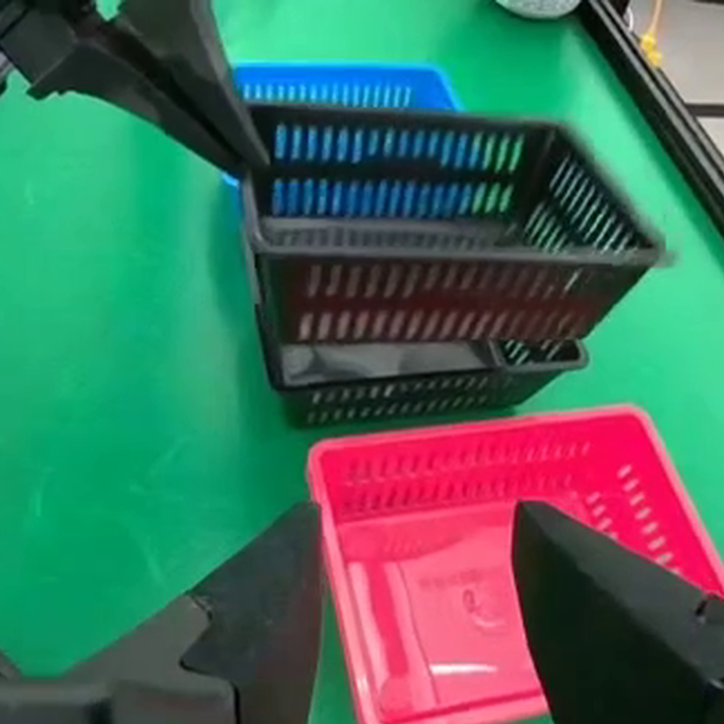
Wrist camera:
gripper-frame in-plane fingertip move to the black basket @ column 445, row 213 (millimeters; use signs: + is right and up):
35, 23
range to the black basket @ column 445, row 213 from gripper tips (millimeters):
257
